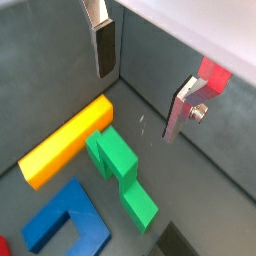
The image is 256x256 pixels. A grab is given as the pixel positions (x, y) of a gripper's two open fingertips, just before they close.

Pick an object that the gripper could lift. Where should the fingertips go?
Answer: [[96, 181], [136, 145]]

